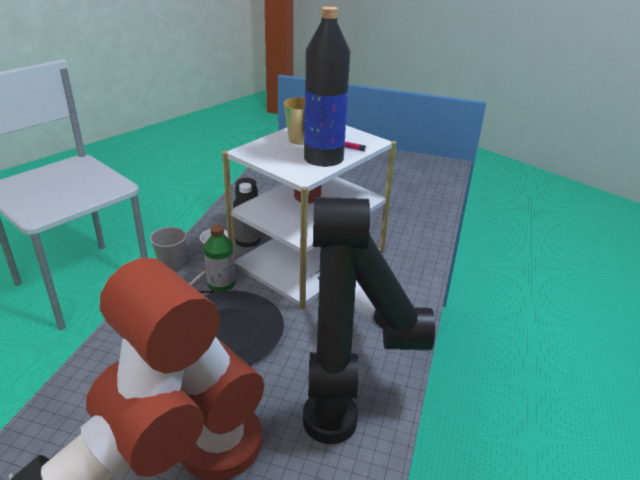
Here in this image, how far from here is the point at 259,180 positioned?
181.3cm

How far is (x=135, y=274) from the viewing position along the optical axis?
74.5cm

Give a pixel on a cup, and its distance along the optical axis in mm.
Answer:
(171,252), 1356 mm

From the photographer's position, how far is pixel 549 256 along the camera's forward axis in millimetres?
2667

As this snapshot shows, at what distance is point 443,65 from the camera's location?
3620 mm

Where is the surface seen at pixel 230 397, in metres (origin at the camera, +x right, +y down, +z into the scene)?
(-0.134, 0.236, 0.856)

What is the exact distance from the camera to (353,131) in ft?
4.527

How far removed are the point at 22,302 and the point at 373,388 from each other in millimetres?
1742

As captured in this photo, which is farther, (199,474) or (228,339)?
(228,339)

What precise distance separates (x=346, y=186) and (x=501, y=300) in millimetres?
1220

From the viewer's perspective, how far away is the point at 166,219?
111.46 inches

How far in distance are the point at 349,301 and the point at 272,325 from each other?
386mm

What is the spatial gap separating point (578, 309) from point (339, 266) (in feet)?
6.017

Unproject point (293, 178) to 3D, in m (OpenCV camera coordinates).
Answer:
(-0.054, -0.126, 1.168)

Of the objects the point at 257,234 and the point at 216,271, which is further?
the point at 257,234

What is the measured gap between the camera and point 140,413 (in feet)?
2.347

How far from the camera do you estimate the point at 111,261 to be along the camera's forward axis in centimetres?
252.8

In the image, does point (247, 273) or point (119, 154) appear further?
point (119, 154)
